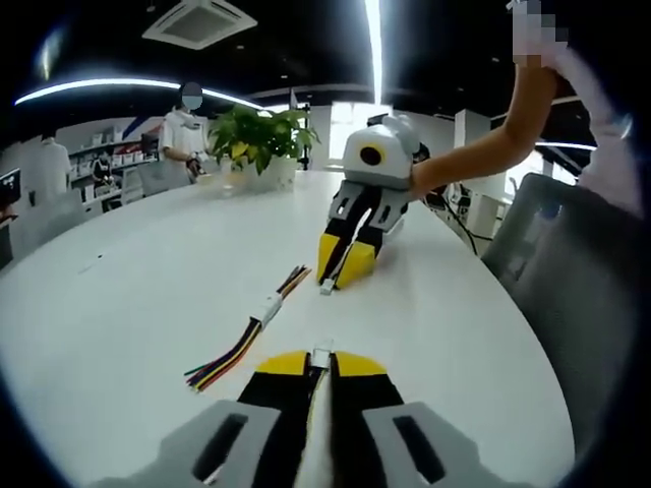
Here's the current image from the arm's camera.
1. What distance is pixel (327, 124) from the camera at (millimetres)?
4481 mm
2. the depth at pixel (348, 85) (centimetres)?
349.8 cm
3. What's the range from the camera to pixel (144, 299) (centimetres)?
15.1 cm
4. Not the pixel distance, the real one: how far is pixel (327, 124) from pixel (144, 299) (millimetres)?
5318 mm
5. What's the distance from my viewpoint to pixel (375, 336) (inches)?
5.6 in
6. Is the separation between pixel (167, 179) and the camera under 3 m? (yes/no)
Yes
